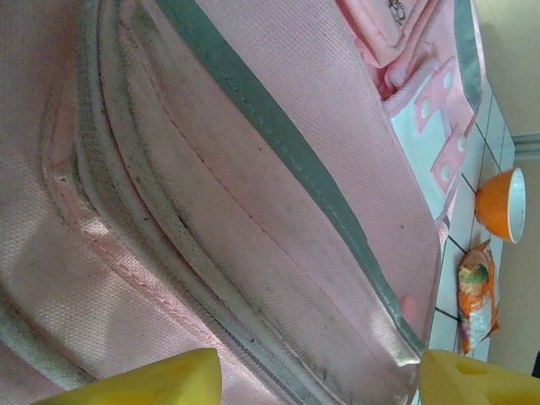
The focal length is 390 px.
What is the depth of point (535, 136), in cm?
82.2
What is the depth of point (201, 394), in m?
0.079
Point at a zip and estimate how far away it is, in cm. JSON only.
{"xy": [398, 10], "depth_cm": 21.9}
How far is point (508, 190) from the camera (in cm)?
56.7
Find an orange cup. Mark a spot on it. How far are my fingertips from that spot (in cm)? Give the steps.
Where the fingertips would meet: pixel (318, 367), depth ≈ 9.4 cm
Orange cup: pixel (501, 201), depth ≈ 57.1 cm
Ahead = object depth - fingertip depth = 57.1 - 9.4 = 47.7 cm
Right of the fingertips ≈ 27.8 cm
Down from the fingertips ≈ -7.0 cm
Straight-line distance = √(ahead² + right² + down²) = √(47.7² + 27.8² + (-7.0)²) = 55.7 cm
